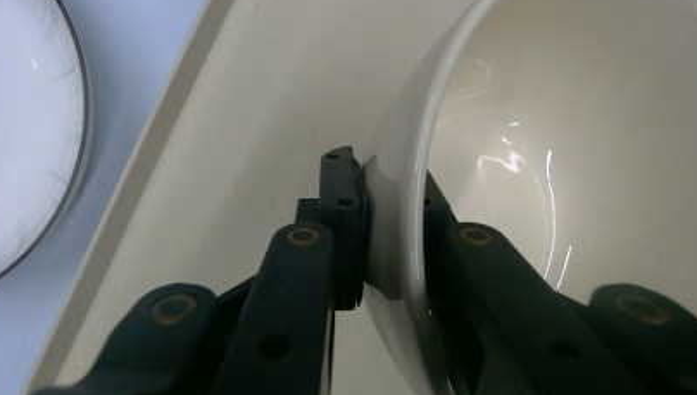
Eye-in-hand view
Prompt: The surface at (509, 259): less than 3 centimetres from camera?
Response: no

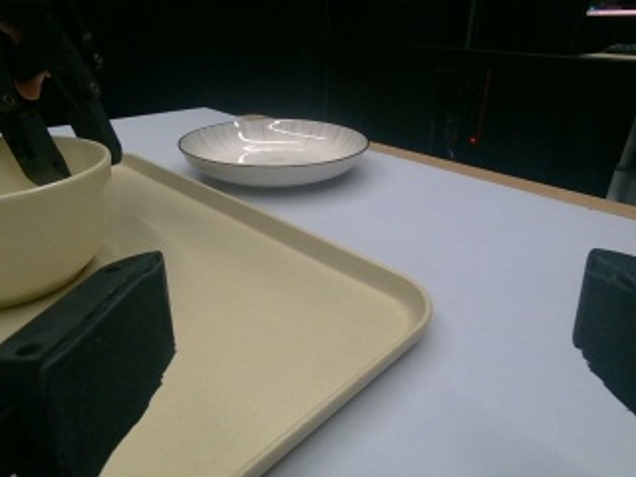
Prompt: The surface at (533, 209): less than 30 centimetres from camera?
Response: no

